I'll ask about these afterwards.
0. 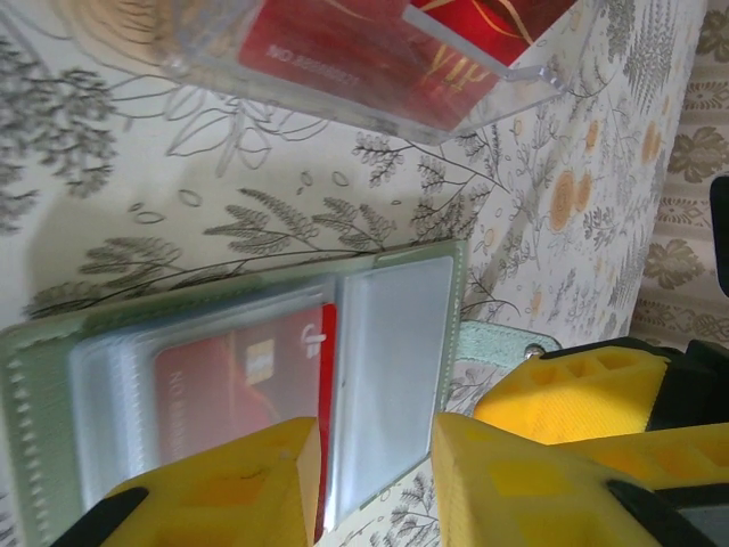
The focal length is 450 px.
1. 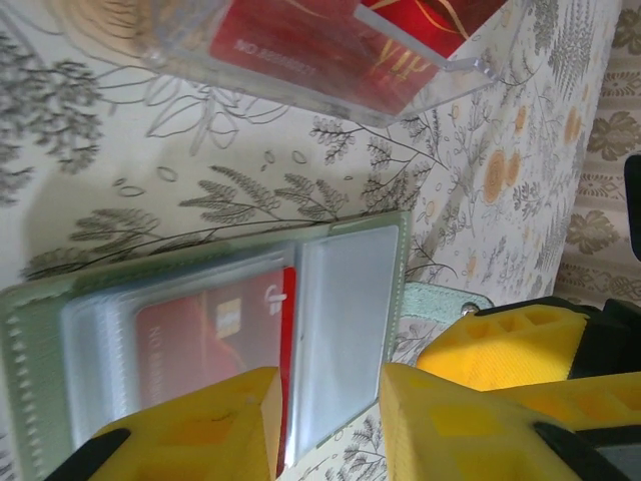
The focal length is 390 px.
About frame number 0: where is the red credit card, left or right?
left
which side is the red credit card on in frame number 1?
left
